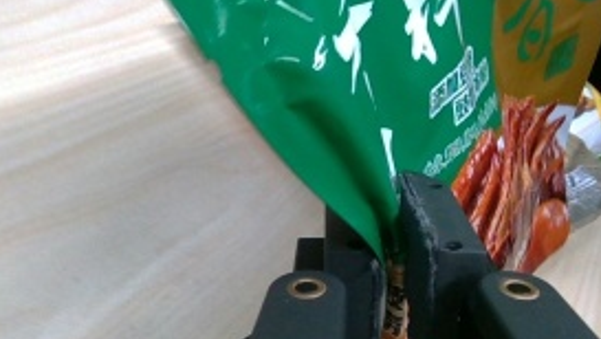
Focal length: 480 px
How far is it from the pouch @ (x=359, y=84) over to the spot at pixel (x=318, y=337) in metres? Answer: 0.047 m
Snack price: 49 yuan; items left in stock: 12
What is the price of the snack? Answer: The snack costs 49 yuan.
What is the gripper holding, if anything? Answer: The edge of a green printed bag
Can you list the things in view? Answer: There is a green and gold printed food bag, a shiny silver and yellow item behind it, a light wood-grain surface and a black gripper.
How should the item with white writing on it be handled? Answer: Gently, without squeezing or tearing it
